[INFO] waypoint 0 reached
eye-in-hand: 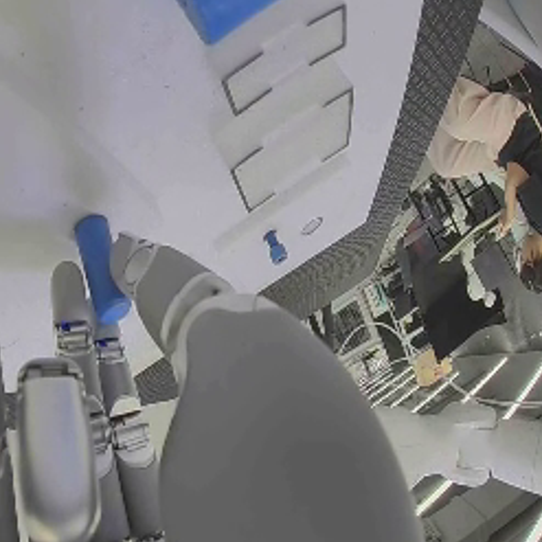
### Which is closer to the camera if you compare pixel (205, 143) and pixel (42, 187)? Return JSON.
{"value": "pixel (42, 187)"}

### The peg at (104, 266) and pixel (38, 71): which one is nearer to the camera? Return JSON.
{"value": "pixel (38, 71)"}

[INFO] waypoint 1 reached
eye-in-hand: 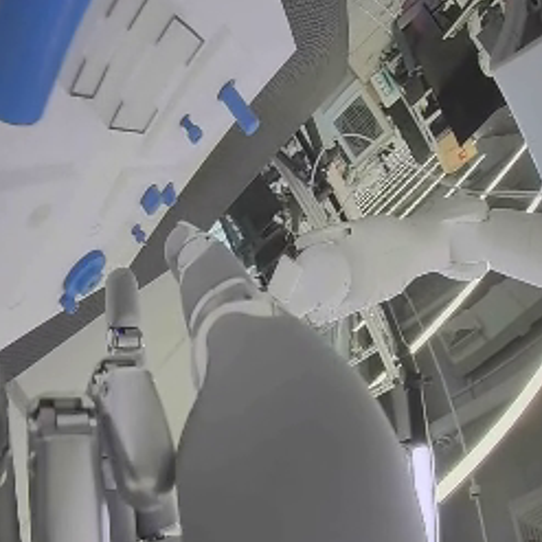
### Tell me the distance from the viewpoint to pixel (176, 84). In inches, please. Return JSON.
{"value_in": 8.4}

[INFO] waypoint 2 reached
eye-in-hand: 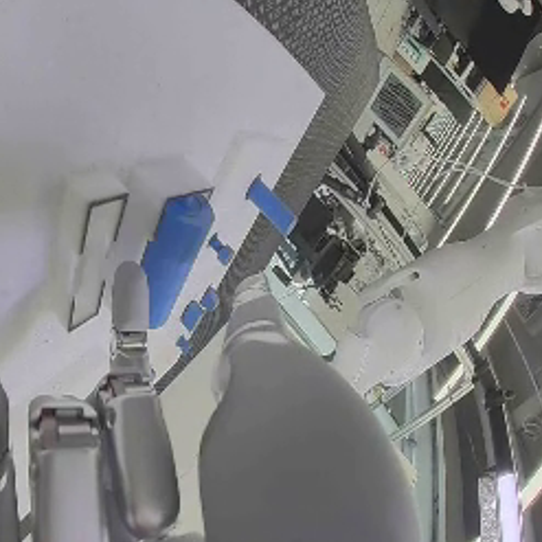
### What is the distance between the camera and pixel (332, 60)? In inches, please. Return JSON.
{"value_in": 10.6}

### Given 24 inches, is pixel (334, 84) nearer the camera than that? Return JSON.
{"value": true}

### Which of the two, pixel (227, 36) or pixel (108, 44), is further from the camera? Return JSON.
{"value": "pixel (227, 36)"}

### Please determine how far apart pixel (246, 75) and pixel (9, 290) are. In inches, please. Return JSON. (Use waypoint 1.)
{"value_in": 11.5}

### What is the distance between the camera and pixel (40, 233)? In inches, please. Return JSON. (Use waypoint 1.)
{"value_in": 7.7}

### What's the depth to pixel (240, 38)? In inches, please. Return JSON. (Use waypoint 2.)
{"value_in": 5.2}

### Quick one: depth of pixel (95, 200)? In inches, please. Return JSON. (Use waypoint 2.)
{"value_in": 3.4}

